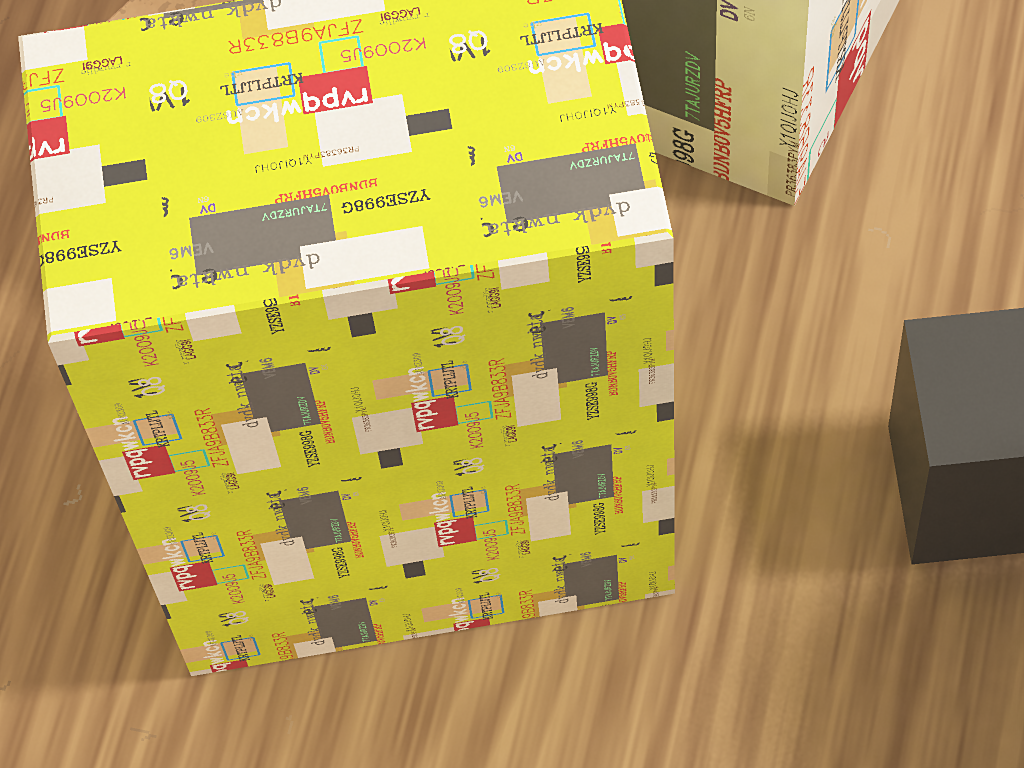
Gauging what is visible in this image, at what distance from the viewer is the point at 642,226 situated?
1.461ft

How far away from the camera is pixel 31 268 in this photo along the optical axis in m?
0.62

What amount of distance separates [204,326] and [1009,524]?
19.3cm

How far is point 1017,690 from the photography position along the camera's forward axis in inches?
22.14

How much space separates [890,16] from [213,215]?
236mm

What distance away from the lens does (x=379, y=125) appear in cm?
45.7

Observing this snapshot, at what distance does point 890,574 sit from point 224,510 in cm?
14.8

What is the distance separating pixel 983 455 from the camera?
0.53 metres

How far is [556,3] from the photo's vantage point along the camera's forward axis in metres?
0.47

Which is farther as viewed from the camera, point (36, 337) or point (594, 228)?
point (36, 337)

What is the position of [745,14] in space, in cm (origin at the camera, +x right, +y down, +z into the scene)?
(4.7, -7.4, 56.0)

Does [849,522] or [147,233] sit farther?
[849,522]

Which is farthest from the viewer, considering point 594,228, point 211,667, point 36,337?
point 36,337

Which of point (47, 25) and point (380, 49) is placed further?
point (47, 25)

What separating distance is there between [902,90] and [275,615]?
191 mm

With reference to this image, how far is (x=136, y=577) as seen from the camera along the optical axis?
1.916 feet

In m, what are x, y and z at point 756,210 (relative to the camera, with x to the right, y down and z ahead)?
(0.054, -0.038, 0.616)

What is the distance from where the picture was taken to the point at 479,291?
1.477 feet

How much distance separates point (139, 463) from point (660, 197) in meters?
0.10

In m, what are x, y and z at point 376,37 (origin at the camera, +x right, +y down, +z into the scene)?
(-0.023, -0.058, 0.465)

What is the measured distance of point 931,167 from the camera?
61.9 centimetres

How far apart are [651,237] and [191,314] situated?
0.07 m

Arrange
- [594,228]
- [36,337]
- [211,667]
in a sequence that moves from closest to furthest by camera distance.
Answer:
[594,228]
[211,667]
[36,337]
